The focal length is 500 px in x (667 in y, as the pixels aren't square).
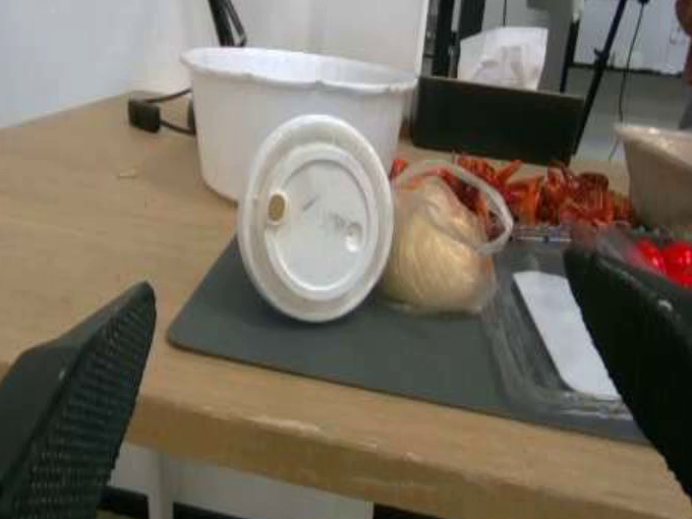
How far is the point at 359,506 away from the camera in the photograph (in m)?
1.076

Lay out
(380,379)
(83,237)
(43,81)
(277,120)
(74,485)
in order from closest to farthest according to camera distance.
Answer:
(74,485) < (380,379) < (83,237) < (277,120) < (43,81)

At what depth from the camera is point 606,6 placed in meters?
2.430

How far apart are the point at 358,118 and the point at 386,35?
16.83 inches

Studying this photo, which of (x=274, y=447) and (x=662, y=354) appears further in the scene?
(x=274, y=447)

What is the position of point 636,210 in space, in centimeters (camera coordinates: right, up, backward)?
(29.9, 3.8, -52.9)

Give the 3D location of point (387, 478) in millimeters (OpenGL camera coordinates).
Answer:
(18, -73, -225)

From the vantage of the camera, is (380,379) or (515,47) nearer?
(380,379)

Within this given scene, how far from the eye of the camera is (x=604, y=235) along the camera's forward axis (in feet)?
1.309

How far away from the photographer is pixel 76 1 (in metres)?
0.843

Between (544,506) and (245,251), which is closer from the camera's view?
(544,506)

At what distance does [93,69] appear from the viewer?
874 mm

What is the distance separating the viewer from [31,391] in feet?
0.248

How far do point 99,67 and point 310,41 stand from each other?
1.297ft

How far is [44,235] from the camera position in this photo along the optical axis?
34.6cm

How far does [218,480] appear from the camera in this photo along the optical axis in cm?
108.6

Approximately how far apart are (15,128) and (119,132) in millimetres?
114

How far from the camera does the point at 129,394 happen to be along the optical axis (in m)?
0.099

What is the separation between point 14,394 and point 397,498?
181 mm

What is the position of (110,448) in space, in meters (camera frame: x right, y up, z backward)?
(-0.044, -0.027, -0.091)

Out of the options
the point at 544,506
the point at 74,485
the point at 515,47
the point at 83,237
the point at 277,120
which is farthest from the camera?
the point at 515,47

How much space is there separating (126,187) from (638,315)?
0.436 m

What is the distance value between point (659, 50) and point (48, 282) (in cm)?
285.9
